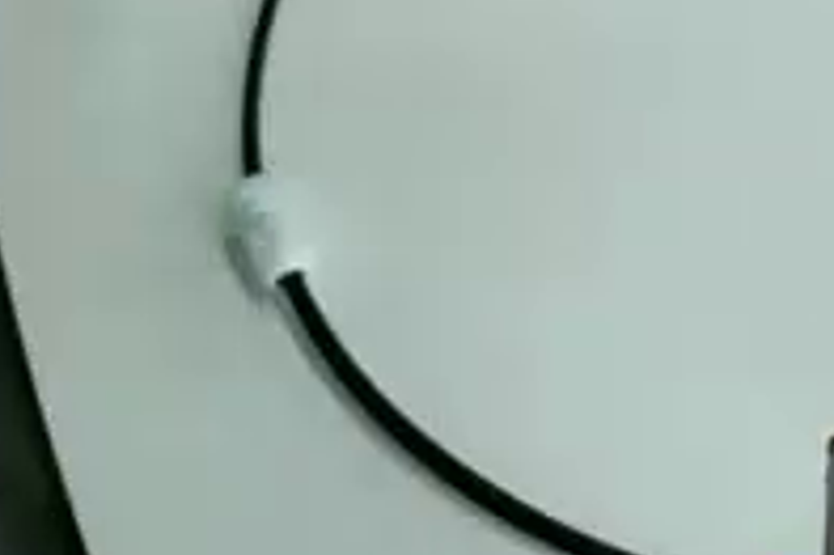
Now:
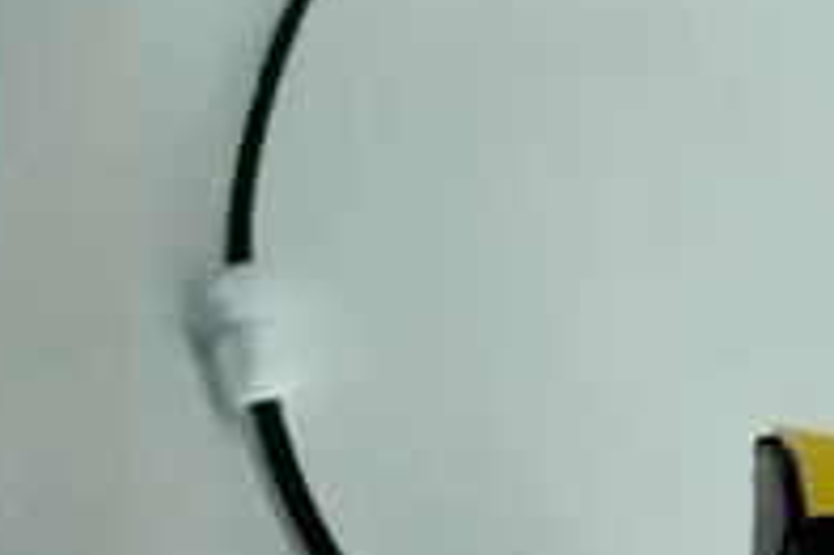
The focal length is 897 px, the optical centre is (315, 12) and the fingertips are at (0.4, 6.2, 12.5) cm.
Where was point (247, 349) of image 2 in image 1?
[272, 234]
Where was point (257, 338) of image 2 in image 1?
[280, 224]
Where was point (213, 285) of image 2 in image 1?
[237, 193]
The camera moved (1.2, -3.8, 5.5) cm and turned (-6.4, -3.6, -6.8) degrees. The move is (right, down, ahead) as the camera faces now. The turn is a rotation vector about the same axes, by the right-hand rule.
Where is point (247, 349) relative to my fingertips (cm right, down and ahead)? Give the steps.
Same point in image 1: (272, 234)
Lens distortion: noticeable, but triangulation still works here
Corrected for the turn = (272, 234) rotated by (6.4, 3.6, 6.8) degrees = (309, 127)
Disparity in y = 127 - 349 = -222 px
Pixels from centre = 127 - 12 = 115 px
Depth = (focal length · move down - pixels from centre · move ahead) / disparity = (897 · (-3.8) - 115 · 5.5) / (-222) = (-3408.6 - 632.5) / (-222) = -4041.1 / (-222) = 18.2 cm
Right of the camera ≈ -1.5 cm
Down from the camera ≈ 7.2 cm
Offset = (right, down, depth) - fingertips = (-1.5, 7.2, 18.2) - (0.4, 6.2, 12.5) = (-1.9, 1.0, 5.7) cm
Between the fingers? no
